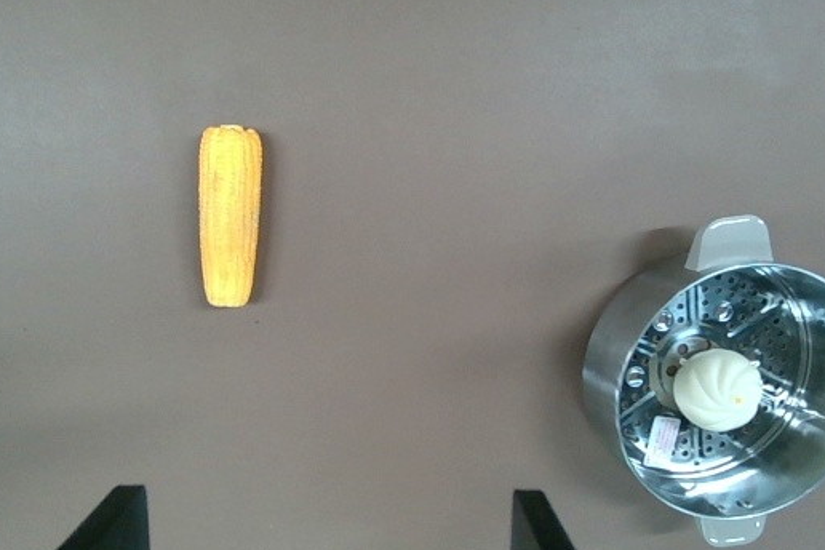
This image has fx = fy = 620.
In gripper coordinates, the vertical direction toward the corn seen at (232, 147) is up.
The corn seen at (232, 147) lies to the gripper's left.
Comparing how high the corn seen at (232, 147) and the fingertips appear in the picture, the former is higher.
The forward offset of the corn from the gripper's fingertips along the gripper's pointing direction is 35.0cm.
